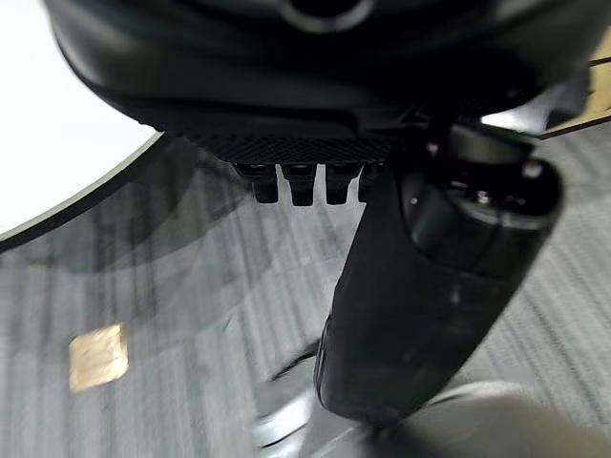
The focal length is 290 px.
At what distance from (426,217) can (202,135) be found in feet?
0.184

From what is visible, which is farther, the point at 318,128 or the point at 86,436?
the point at 86,436

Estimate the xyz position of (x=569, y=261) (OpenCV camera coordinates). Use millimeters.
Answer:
(581, 46, 675)

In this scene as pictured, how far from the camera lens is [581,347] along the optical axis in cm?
59.6

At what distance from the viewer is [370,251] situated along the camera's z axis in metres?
0.068

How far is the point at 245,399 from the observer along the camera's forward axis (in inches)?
24.00

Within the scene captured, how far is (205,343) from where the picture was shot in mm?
666

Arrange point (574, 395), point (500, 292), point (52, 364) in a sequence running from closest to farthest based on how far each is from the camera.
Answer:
1. point (500, 292)
2. point (574, 395)
3. point (52, 364)

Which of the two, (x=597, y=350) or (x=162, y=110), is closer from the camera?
(x=162, y=110)

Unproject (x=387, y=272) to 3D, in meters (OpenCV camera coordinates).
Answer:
(0.015, 0.007, 0.066)

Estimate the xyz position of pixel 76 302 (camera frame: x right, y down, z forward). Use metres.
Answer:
(-0.620, 0.154, 0.734)

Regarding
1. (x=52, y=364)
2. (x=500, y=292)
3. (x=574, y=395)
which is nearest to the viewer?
(x=500, y=292)

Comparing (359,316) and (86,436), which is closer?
(359,316)

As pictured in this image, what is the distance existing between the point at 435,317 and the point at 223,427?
2.213 feet

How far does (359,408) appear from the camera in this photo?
10.6 cm

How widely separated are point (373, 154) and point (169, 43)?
50 mm

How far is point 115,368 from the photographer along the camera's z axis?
65.7cm

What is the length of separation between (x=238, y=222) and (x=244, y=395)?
42.5 cm

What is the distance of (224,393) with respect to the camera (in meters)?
0.618

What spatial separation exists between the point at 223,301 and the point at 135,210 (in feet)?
1.344

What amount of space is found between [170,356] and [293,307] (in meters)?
0.299

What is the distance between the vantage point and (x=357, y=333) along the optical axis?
0.080 m

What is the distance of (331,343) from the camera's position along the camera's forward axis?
3.62 inches
